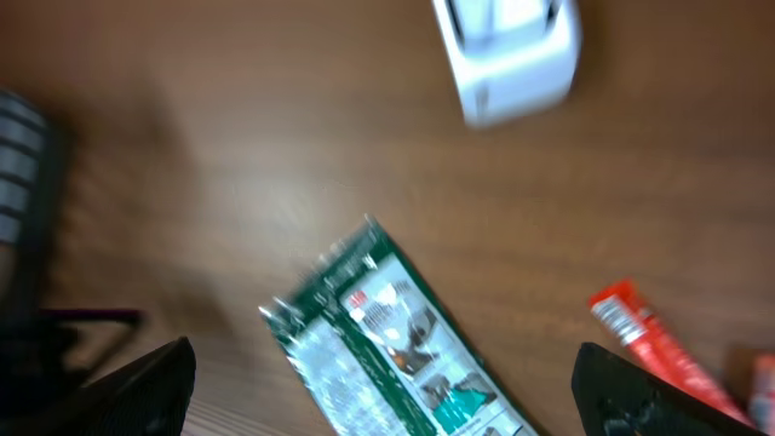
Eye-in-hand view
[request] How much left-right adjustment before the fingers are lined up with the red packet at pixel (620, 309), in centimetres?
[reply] Just about 16.7 cm to the right.
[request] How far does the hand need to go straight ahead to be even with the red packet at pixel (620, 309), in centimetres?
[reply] Close to 15.4 cm.
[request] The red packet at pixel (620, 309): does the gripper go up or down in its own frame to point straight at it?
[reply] Move down.
